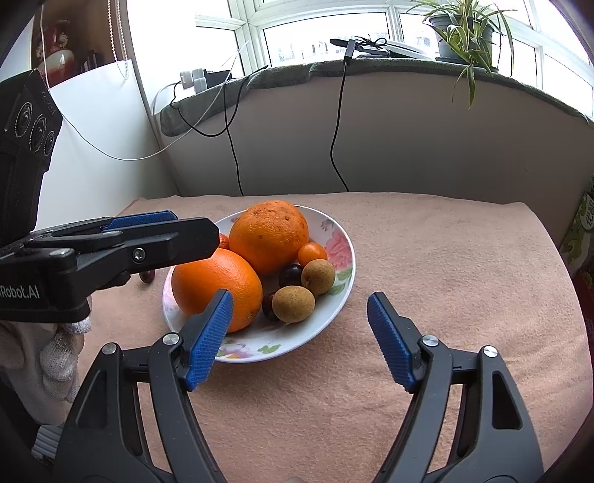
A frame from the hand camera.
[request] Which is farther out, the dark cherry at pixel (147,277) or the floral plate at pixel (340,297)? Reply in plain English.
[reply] Between the dark cherry at pixel (147,277) and the floral plate at pixel (340,297), the more distant from the lens is the dark cherry.
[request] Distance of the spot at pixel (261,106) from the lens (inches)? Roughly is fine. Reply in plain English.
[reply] The spot at pixel (261,106) is at a depth of 15 inches.
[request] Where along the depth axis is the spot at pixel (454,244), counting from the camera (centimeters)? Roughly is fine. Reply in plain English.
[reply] Seen from the camera, the spot at pixel (454,244) lies at a depth of 20 centimeters.
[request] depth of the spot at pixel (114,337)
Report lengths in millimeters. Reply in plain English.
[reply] Seen from the camera, the spot at pixel (114,337) lies at a depth of 176 millimeters.
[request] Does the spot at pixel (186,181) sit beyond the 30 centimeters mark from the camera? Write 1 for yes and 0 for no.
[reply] 1
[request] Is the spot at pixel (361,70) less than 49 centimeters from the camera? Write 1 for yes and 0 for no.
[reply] 1
